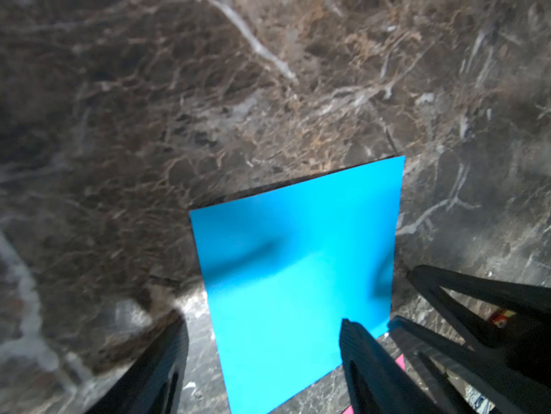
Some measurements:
Prompt: From the camera, how far is point 357,336? (in meters)
Response: 0.087 metres

Prompt: How far away does point 187,103 sit from the point where this was shot? (in meters)
Response: 0.075 metres

Prompt: Taking depth into account, what's the distance between point 357,336 and point 270,129? (in meters)
Response: 0.080 metres

Prompt: Which sits closer to the camera, point 474,154 or point 270,129, in this frame?
Response: point 270,129

Prompt: What is the distance between the camera and point 356,224? (in meters)
Response: 0.129 metres

Prompt: Camera distance of point 393,306? (in meters)
Response: 0.170 metres

